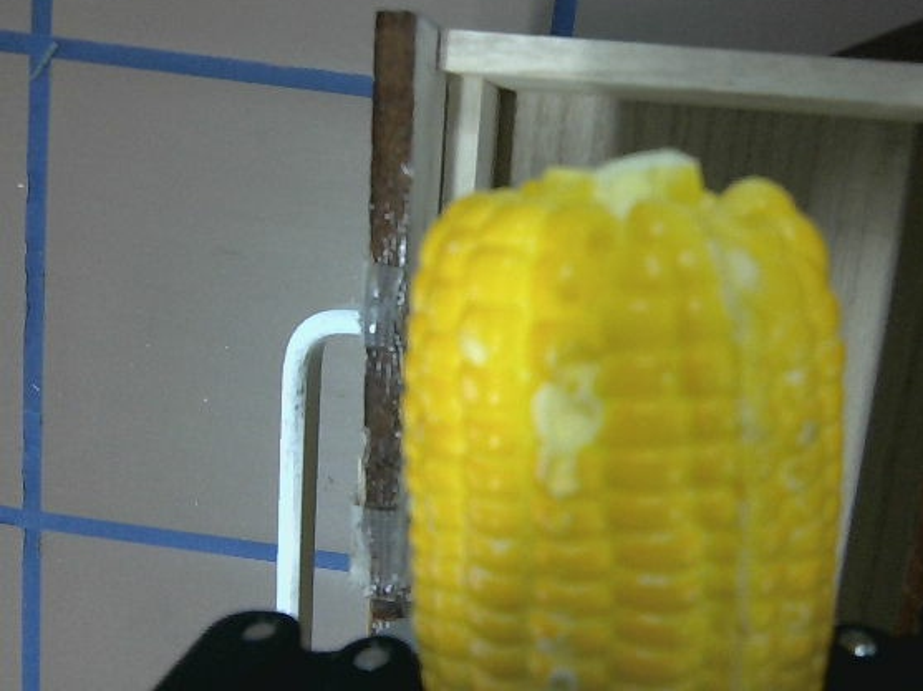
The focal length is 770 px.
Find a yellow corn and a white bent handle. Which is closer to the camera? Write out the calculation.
Yellow corn: pixel (623, 393), depth ≈ 8.6 cm
White bent handle: pixel (295, 524), depth ≈ 23.3 cm
Compare the depths: 8.6 < 23.3
Closer: yellow corn
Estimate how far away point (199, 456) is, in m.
0.390
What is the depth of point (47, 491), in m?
0.396
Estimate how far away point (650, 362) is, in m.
0.087
